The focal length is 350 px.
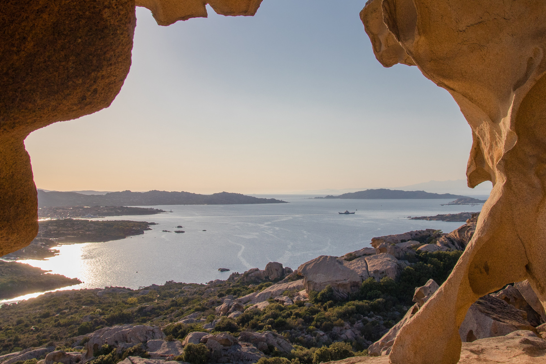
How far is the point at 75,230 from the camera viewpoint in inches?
2331

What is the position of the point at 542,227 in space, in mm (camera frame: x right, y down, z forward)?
(2423, 409, 3030)

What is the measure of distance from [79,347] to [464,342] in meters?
14.3

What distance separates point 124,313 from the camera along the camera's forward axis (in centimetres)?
1970

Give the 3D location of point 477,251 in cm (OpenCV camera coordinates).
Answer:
(197, 66, 328)

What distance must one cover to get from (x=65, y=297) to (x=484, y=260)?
2979 centimetres

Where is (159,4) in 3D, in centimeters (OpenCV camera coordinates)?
(-166, -263, 506)

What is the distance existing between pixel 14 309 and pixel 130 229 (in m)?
42.5

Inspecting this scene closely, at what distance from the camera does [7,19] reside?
1.70 meters

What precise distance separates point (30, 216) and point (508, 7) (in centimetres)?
468

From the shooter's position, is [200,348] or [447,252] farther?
[447,252]

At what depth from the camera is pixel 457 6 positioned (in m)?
3.26

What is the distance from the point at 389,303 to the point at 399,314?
2.72 feet

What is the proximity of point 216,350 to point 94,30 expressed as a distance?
10.0 meters

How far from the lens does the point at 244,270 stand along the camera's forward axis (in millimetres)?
32799

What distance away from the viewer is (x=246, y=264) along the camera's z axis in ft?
117

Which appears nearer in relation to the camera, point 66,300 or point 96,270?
point 66,300

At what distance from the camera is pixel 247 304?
1740 centimetres

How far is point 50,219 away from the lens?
236 feet

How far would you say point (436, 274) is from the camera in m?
16.8

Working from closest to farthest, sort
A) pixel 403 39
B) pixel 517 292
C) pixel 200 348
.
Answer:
1. pixel 403 39
2. pixel 517 292
3. pixel 200 348

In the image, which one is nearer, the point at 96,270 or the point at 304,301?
the point at 304,301

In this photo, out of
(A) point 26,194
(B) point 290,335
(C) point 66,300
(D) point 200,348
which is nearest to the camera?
(A) point 26,194
